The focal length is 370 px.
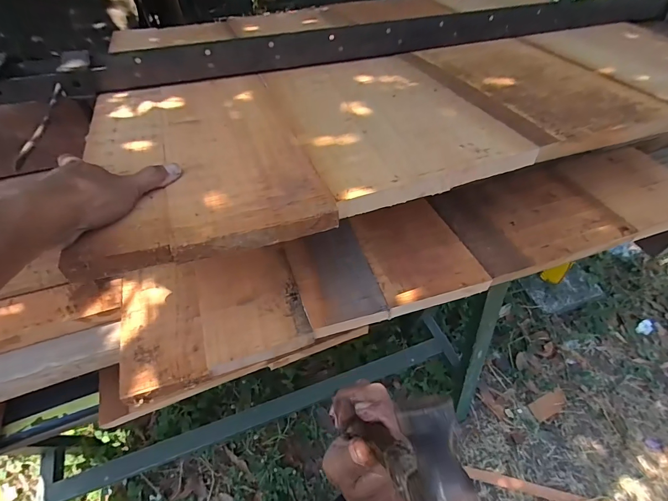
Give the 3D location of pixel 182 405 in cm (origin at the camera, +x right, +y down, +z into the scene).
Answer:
(-51.8, 52.9, 125.2)

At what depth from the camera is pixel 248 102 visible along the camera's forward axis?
492 mm

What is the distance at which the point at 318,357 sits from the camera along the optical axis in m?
1.32

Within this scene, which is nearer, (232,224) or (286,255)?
(232,224)

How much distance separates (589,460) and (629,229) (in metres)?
1.08

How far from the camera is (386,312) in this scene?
44.6 centimetres

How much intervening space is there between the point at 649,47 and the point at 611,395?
4.075 ft

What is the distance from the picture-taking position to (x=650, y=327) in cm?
150.9

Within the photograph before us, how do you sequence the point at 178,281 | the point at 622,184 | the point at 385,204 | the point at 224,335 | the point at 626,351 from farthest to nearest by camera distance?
the point at 626,351, the point at 622,184, the point at 178,281, the point at 224,335, the point at 385,204

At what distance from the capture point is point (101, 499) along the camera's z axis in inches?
44.44

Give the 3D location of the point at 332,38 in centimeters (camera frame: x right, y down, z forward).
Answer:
(-0.2, -35.1, 60.6)

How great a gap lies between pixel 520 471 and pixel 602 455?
0.29 metres

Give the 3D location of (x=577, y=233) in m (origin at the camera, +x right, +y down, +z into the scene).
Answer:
(0.347, -0.024, 0.521)

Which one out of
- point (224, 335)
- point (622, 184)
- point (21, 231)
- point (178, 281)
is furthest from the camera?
point (622, 184)

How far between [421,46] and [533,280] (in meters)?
1.31

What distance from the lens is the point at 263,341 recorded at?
0.41m

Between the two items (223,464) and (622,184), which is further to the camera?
(223,464)

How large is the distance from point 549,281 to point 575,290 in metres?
0.12

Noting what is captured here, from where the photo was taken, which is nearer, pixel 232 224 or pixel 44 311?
pixel 232 224

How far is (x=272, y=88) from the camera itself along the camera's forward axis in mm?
526

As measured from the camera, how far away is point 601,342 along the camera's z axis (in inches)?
58.06

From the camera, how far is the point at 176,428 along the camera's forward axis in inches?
48.47

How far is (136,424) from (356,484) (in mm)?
1285
